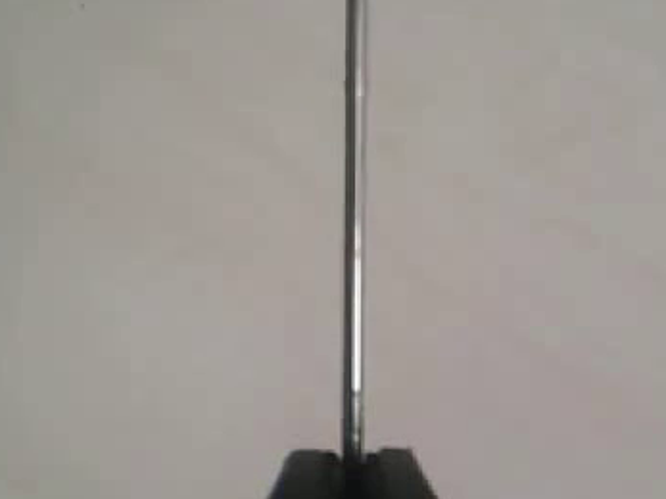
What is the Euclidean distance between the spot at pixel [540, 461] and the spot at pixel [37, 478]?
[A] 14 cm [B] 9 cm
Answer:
A
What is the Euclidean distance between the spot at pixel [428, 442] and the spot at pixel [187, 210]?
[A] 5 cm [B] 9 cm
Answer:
B
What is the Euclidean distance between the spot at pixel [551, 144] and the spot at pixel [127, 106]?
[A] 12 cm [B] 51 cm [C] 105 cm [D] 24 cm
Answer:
A
